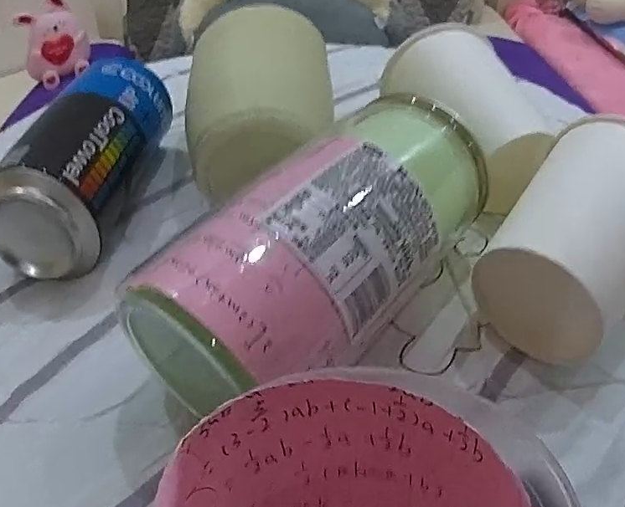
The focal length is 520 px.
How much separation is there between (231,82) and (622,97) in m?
0.739

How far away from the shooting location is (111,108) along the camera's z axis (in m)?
0.224

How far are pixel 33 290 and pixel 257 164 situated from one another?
0.115 meters

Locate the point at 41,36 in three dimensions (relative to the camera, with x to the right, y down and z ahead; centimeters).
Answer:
(-44.4, -37.2, 71.1)

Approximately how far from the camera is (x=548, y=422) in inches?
6.09

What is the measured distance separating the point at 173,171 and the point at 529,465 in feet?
0.788

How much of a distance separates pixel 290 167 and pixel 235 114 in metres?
0.065

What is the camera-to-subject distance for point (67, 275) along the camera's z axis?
8.18 inches

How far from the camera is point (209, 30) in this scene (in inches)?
10.28

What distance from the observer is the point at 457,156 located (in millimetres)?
181

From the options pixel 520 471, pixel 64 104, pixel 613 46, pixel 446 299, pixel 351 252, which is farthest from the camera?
pixel 613 46

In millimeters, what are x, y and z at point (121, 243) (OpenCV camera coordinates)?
(-89, -7, 229)

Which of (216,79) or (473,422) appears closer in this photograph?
(473,422)

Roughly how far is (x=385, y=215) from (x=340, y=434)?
7.8 cm

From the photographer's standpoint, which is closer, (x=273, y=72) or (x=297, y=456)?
(x=297, y=456)

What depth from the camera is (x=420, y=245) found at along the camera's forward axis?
16.1 cm

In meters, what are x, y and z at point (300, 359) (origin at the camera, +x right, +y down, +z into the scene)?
(-0.003, 0.026, 0.126)

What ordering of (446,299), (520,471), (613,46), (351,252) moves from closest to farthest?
(520,471)
(351,252)
(446,299)
(613,46)

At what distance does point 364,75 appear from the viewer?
356 millimetres

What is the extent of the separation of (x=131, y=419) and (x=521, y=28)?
1.068 meters

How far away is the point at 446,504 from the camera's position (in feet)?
0.285

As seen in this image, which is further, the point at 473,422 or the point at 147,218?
the point at 147,218

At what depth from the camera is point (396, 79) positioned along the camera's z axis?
0.251 metres
